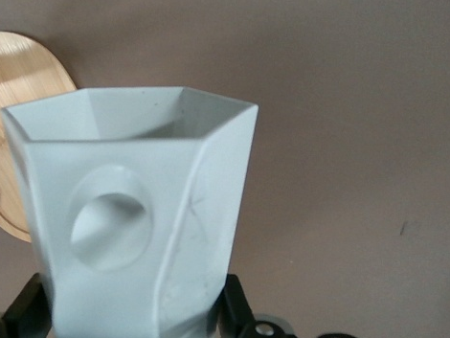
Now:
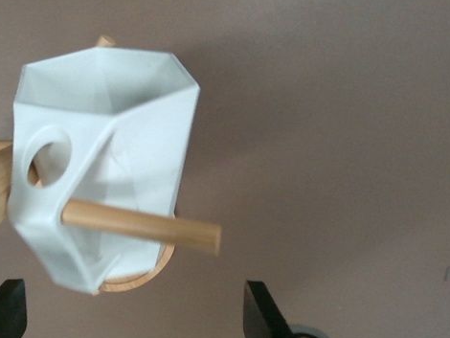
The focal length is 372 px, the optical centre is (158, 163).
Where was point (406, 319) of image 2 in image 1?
[359, 273]
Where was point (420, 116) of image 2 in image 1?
[389, 60]
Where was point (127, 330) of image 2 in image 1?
hidden
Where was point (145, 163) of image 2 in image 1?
moved
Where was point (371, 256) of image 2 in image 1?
[326, 211]
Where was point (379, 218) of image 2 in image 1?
[337, 172]
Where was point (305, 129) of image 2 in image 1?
[260, 74]
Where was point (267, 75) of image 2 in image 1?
[217, 9]
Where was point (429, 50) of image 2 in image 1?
out of view
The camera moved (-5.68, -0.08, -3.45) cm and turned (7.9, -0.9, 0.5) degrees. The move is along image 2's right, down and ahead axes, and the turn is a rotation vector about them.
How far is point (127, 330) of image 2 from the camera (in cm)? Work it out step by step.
Match in image 1: hidden, so can't triangulate
Depth ≈ 43.4 cm
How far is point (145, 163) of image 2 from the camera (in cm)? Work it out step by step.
Match in image 1: it moved, so can't triangulate
Depth ≈ 14.4 cm
